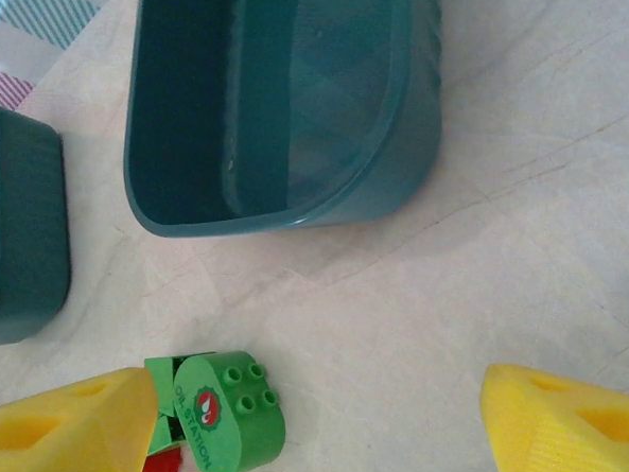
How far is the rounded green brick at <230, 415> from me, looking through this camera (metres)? ~0.198 metres
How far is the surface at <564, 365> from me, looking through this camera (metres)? ~0.147 metres
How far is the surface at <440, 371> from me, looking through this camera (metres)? ~0.173 metres
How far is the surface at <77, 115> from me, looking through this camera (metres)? ~0.428 metres
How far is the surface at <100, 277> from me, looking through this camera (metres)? ~0.357 metres
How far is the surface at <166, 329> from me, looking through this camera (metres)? ~0.290 metres
